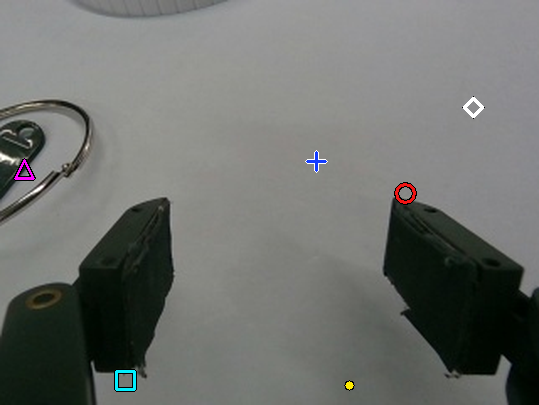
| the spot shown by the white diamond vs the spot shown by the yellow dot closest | the spot shown by the yellow dot |
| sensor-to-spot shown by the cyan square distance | 11 cm |
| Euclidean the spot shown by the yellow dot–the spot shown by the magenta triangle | 16 cm |
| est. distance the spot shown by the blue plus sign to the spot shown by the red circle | 4 cm |
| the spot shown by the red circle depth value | 14 cm |
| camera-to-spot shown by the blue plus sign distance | 15 cm |
